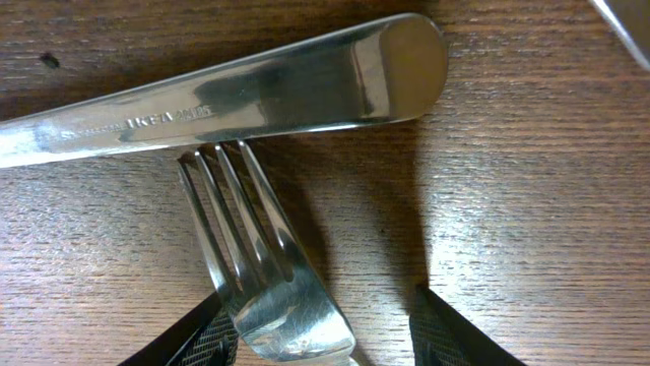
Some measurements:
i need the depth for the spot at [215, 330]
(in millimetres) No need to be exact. 76 millimeters
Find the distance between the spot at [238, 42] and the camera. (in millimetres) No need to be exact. 67 millimeters
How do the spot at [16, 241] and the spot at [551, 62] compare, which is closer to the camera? The spot at [551, 62]
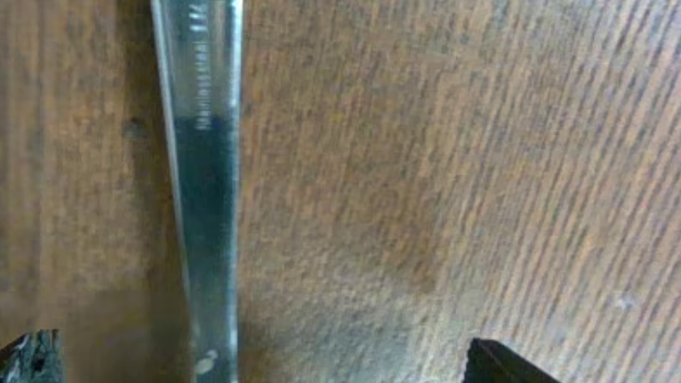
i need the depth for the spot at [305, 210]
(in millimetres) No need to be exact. 98 millimeters
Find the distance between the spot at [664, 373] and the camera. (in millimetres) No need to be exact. 122 millimeters
